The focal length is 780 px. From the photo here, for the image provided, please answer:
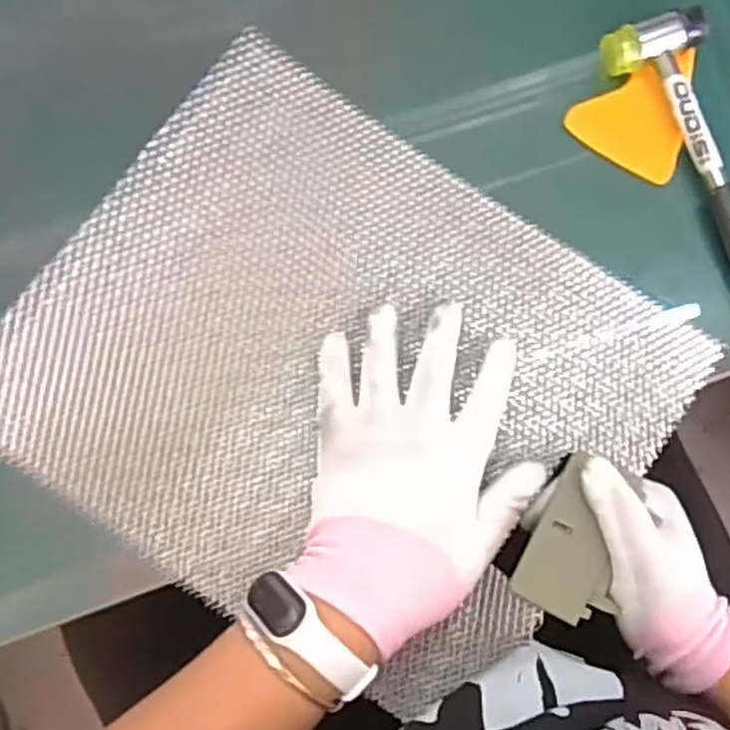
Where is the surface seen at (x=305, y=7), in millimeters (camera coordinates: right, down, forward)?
(-53, -345, 793)

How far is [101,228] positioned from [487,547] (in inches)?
10.63

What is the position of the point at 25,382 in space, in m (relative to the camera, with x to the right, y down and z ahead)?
(-0.177, 0.011, 0.438)

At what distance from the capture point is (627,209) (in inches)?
41.23

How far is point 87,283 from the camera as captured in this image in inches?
17.55

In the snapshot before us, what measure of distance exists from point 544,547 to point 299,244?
219mm

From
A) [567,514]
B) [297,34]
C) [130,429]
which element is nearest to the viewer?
[567,514]

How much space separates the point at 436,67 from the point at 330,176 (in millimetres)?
472

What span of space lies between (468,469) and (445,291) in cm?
10.6

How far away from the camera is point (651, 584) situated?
1.205 ft

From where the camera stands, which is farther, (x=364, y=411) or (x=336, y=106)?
(x=336, y=106)

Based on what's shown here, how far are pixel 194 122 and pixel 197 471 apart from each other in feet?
0.644

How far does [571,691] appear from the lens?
360mm

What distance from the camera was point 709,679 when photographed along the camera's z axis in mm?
369

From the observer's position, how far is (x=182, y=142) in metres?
0.462

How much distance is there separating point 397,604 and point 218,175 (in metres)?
0.260

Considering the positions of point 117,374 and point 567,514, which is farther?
point 117,374

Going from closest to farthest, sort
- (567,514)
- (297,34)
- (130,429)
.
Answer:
(567,514) < (130,429) < (297,34)

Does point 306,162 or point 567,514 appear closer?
point 567,514

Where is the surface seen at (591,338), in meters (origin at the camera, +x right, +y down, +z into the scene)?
(0.131, -0.015, 0.436)

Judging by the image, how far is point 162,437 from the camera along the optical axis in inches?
17.51

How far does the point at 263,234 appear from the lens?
0.459m

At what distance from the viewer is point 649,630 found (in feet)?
1.225
